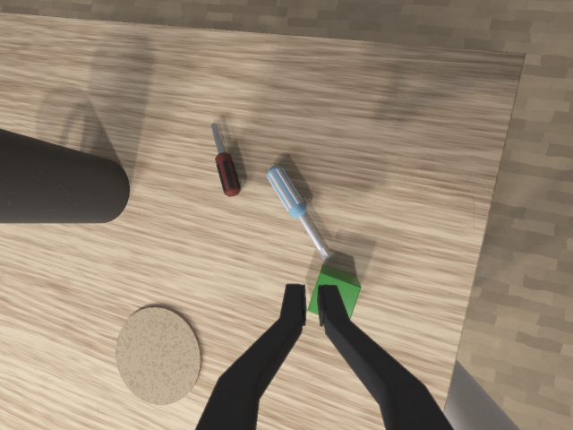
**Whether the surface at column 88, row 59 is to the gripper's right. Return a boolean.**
false

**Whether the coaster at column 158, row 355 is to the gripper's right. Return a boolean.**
false

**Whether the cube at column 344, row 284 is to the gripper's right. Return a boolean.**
true

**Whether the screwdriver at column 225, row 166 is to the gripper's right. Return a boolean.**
false

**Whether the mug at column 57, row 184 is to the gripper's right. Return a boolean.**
false

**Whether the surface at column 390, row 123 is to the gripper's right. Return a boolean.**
true

